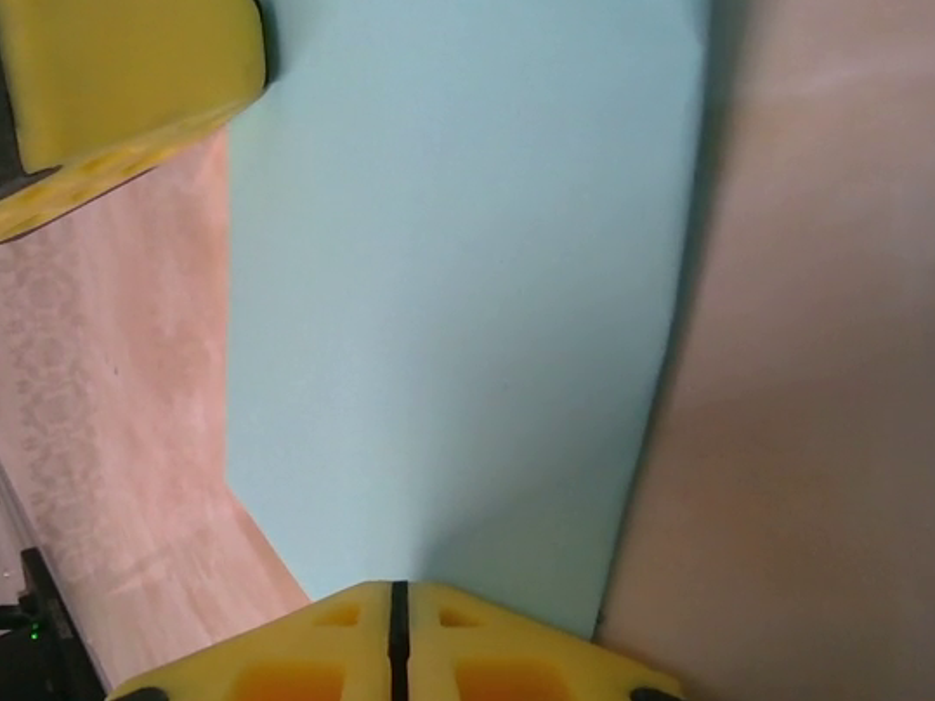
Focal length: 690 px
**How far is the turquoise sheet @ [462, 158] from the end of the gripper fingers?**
61 mm.

